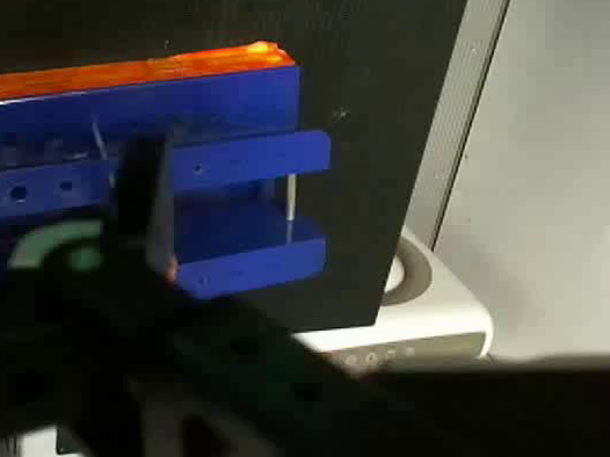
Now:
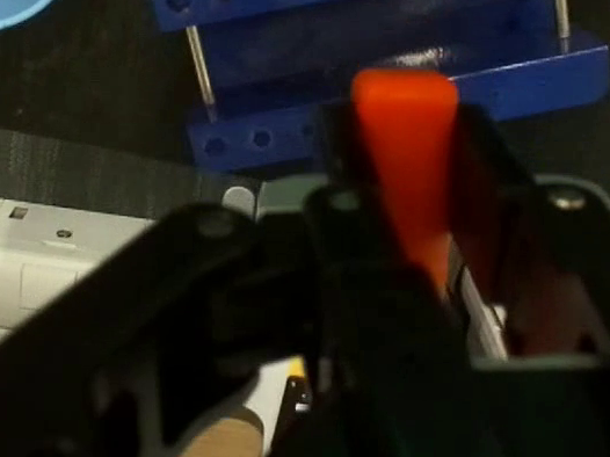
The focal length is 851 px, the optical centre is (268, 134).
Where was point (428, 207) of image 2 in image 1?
moved
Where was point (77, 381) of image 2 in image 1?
on the gripper
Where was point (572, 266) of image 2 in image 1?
on the gripper
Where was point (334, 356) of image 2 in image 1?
on the gripper
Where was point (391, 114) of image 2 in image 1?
moved
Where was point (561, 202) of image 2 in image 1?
on the gripper
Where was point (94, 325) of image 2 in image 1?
on the gripper
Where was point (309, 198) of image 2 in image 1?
on the gripper
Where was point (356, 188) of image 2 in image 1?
on the gripper
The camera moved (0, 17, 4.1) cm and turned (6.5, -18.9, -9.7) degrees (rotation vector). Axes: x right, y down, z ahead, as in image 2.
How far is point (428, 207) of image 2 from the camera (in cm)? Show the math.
Same point in image 1: it moved, so can't triangulate
Estimated depth ≈ 16.1 cm
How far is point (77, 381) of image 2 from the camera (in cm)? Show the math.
Same point in image 1: it moves with the camera, so can't triangulate
Estimated depth ≈ 8.9 cm
